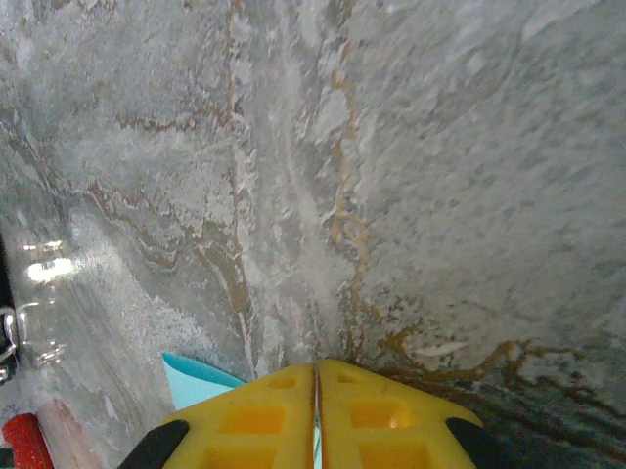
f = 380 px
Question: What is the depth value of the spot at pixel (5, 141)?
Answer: 293 mm.

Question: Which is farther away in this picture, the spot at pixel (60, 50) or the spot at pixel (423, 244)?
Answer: The spot at pixel (60, 50).

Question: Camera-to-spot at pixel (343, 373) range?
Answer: 82 mm.

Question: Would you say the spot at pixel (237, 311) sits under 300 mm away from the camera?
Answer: Yes.

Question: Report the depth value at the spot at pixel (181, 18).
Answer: 104 mm.

